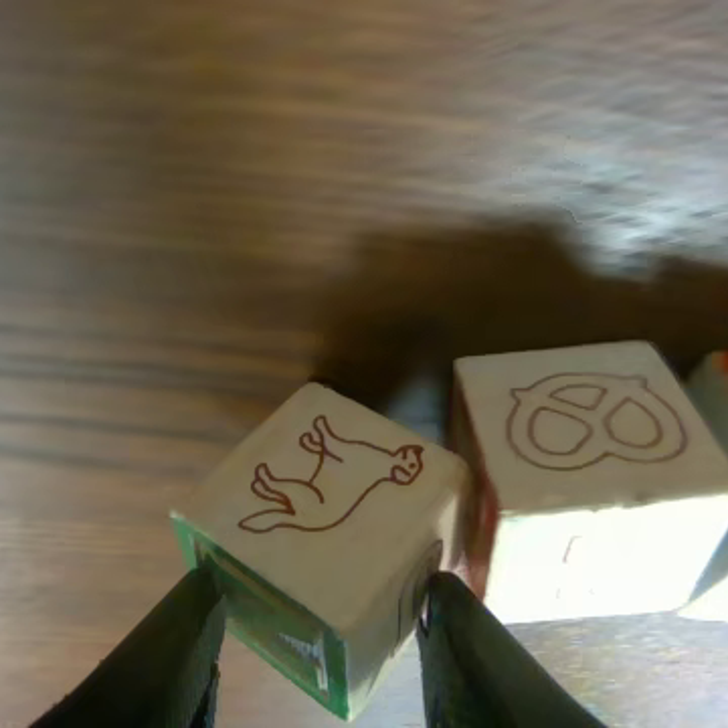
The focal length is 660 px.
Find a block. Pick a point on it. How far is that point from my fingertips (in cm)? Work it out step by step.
Where the fingertips would meet: at (316, 603), depth ≈ 9.5 cm
Block: at (316, 518), depth ≈ 8.6 cm
Ahead = object depth − fingertip depth = 8.6 − 9.5 = -0.9 cm
Right of the fingertips ≈ 0.0 cm
Down from the fingertips ≈ -1.4 cm
Total distance = √(ahead² + right² + down²) = √((-0.9)² + 0.0² + (-1.4)²) = 1.7 cm
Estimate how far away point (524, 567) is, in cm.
8.5
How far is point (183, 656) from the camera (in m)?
0.071
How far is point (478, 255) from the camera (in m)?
0.090
